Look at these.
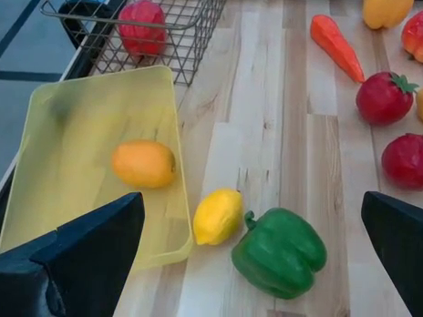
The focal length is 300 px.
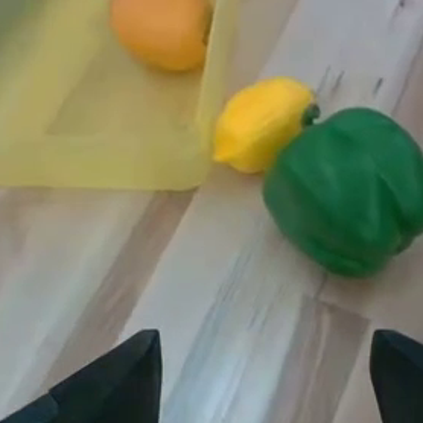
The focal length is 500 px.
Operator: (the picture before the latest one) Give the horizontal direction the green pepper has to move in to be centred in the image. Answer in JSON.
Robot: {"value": "left"}
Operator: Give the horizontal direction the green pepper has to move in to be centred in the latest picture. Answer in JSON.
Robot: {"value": "left"}
